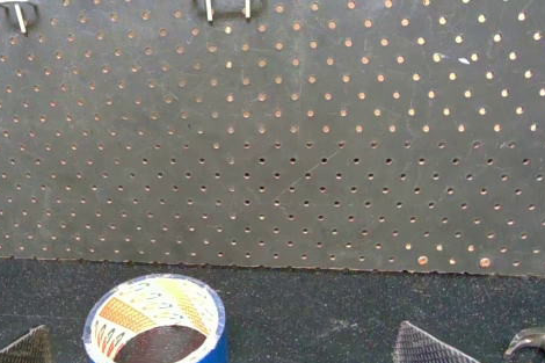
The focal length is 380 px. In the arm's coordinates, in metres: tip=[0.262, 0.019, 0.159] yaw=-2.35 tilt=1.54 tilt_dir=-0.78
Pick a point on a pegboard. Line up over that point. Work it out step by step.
Pegboard: pixel (324, 133)
Where the gripper would land: below the picture
Offset right in the picture ≈ 0.076 m
Offset up in the picture ≈ 0.229 m
Picture right, in the arm's axes = (cos(yaw), sin(yaw)) = (cos(-2.35), sin(-2.35)) = (-0.703, -0.711)
Picture up, in the arm's axes = (-sin(yaw), cos(yaw)) = (0.711, -0.703)
Move = offset right × picture right + offset up × picture up = 0.076 × (-0.703, -0.711) + 0.229 × (0.711, -0.703) = (0.109, -0.215) m
Goal = tip + move = (0.262, 0.019) + (0.109, -0.215) = (0.371, -0.196) m
Length of the move = √(0.109² + (-0.215)²) = 0.241 m
Lined up before the move (within 0.02 m)? 0.241 ≥ 0.02, so no
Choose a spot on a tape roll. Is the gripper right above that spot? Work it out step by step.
Tape roll: pixel (153, 331)
Where the gripper would land: below the picture
Offset right in the picture ≈ -0.066 m
Offset up in the picture ≈ 0.143 m
Picture right, in the arm's axes = (cos(yaw), sin(yaw)) = (cos(-2.35), sin(-2.35)) = (-0.703, -0.711)
Picture up, in the arm's axes = (-sin(yaw), cos(yaw)) = (0.711, -0.703)
Move = offset right × picture right + offset up × picture up = -0.066 × (-0.703, -0.711) + 0.143 × (0.711, -0.703) = (0.148, -0.054) m
Goal = tip + move = (0.262, 0.019) + (0.148, -0.054) = (0.410, -0.035) m
Length of the move = √(0.148² + (-0.054)²) = 0.158 m
Lined up (within 0.02 m)? 0.158 ≥ 0.02, so no
